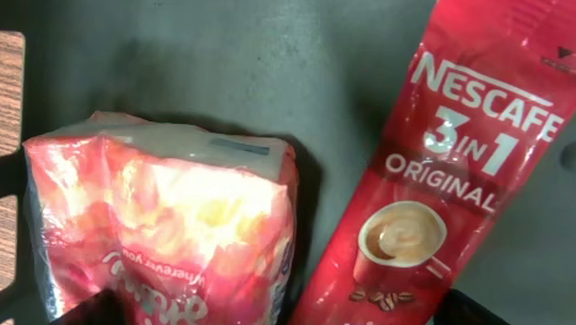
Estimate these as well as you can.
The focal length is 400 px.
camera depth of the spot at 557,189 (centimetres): 9.0
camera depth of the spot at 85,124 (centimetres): 9.2
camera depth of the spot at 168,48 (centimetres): 9.6
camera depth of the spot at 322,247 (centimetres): 10.3
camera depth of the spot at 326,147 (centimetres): 9.6
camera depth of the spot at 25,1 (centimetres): 9.2
